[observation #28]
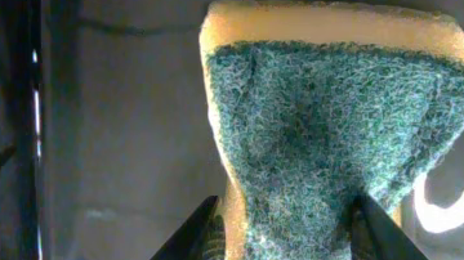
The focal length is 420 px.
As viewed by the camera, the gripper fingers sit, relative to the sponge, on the left.
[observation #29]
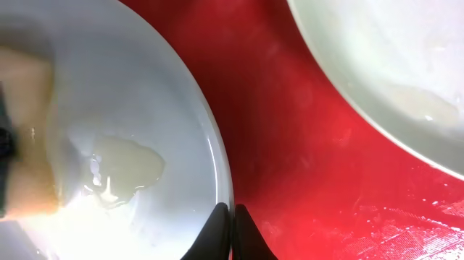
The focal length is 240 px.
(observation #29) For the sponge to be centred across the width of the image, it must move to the right.
